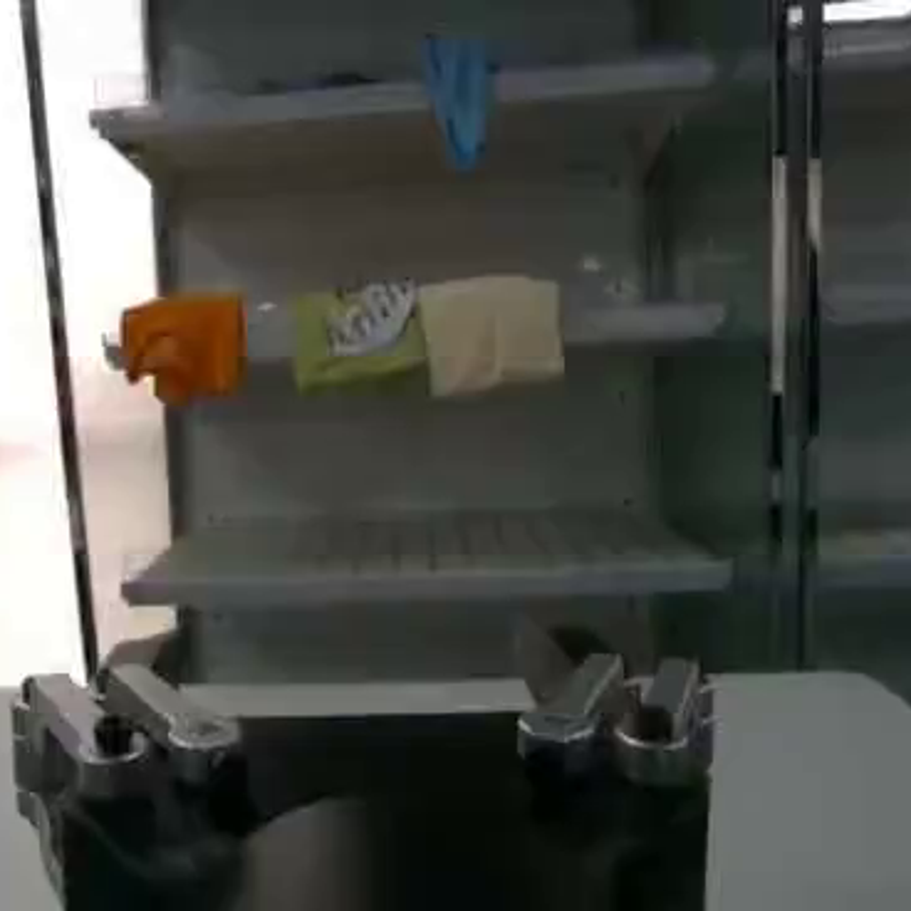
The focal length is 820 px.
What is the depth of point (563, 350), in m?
1.17
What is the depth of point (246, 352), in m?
1.21
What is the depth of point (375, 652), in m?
1.60
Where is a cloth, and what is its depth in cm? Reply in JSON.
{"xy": [488, 318], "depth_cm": 115.6}
